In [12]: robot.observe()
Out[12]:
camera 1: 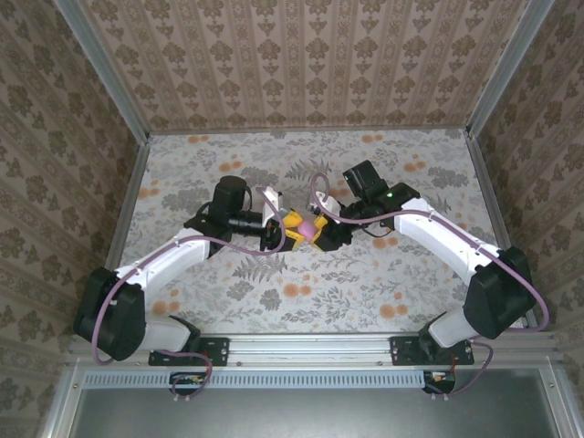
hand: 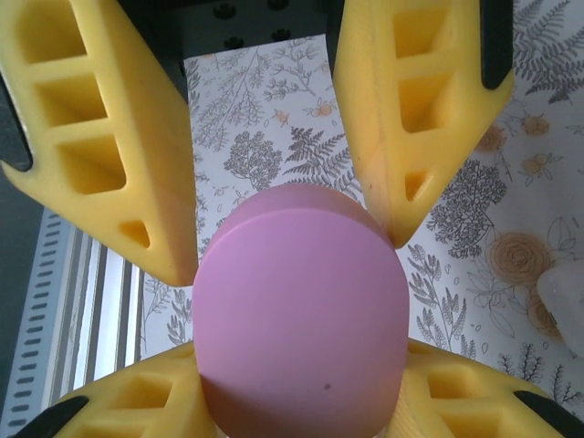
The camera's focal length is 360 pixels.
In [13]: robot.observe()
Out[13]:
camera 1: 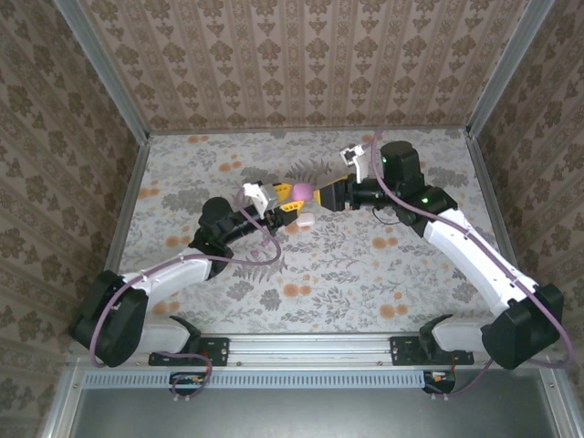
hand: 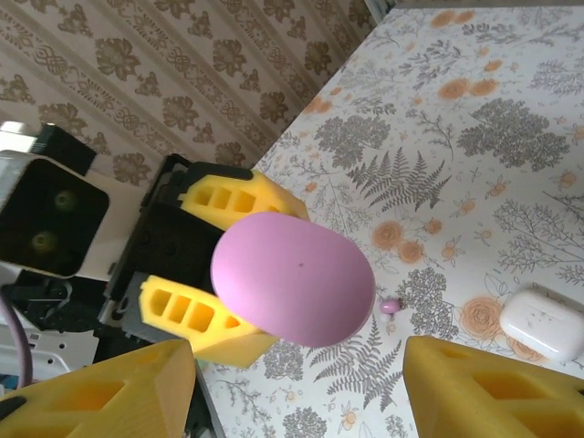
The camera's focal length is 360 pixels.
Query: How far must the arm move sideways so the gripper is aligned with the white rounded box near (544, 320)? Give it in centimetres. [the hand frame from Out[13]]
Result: Right: 20.4 cm.
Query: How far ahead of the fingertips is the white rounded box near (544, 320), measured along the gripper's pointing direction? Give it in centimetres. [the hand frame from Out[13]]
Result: 15.4 cm.
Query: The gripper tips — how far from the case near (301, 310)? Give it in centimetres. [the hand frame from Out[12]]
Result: 3.7 cm.
